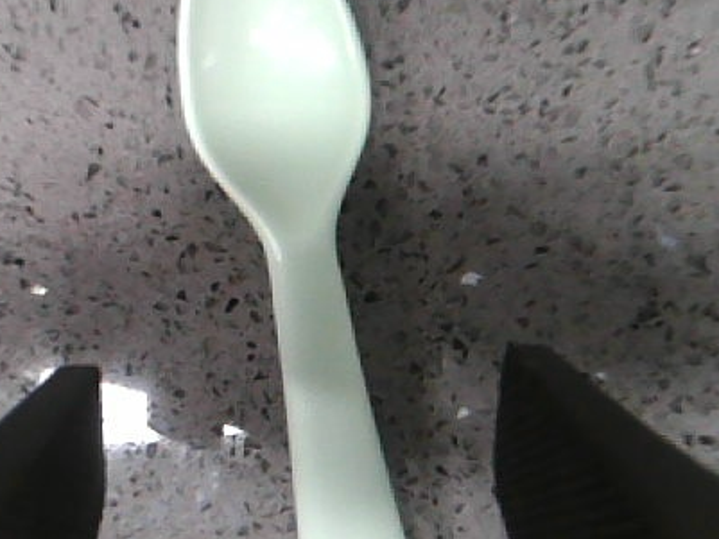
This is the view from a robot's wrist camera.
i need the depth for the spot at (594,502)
9.3 centimeters
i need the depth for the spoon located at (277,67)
15.3 centimeters
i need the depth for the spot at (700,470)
9.2 centimeters
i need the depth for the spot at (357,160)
15.7 centimeters
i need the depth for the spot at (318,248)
15.7 centimeters
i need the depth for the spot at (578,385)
10.9 centimeters
